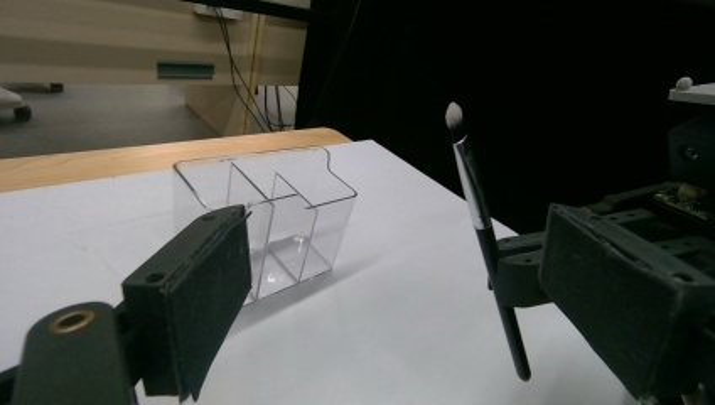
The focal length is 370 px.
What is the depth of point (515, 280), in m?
0.154
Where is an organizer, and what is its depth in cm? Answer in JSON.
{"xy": [295, 198], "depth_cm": 24.8}
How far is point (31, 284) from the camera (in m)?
0.250
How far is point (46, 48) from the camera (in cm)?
106.5
